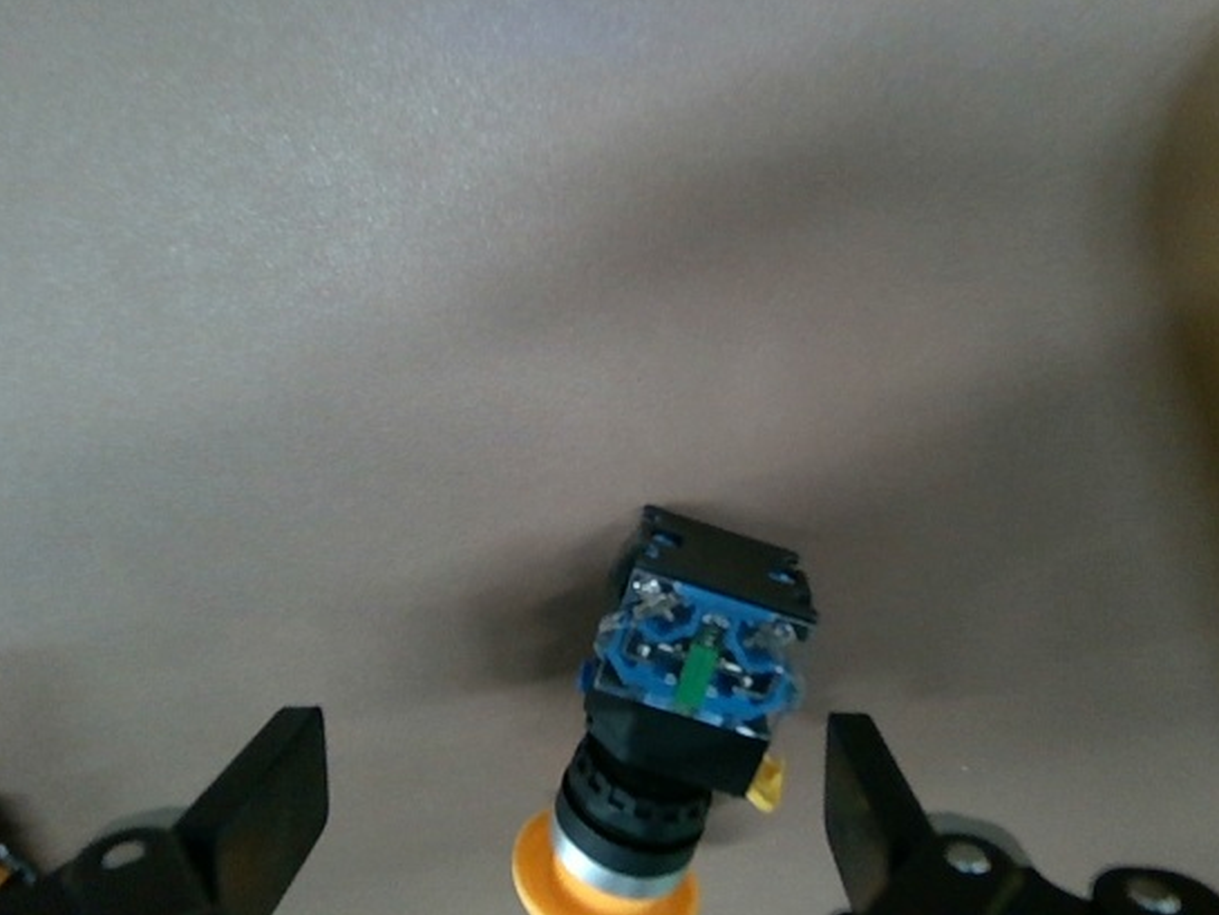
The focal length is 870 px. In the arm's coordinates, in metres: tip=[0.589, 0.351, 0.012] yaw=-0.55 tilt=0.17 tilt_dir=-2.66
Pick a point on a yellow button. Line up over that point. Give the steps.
Yellow button: at (687, 721)
Where the gripper would land: (586, 734)
Offset right in the image: about 0.019 m
Offset up in the image: about 0.011 m
Image right, in the arm's axes = (cos(yaw), sin(yaw)) = (cos(-0.55), sin(-0.55)) = (0.853, -0.523)
Image up, in the arm's axes = (-sin(yaw), cos(yaw)) = (0.523, 0.853)
Move = offset right * image right + offset up * image up = 0.019 * (0.853, -0.523) + 0.011 * (0.523, 0.853) = (0.022, -0.001) m
New position = tip + move = (0.589, 0.351) + (0.022, -0.001) = (0.611, 0.350) m
Length of the move = sqrt(0.022^2 + (-0.001)^2) = 0.022 m
Lined up already (within 0.02 m)? 0.022 >= 0.02, so no
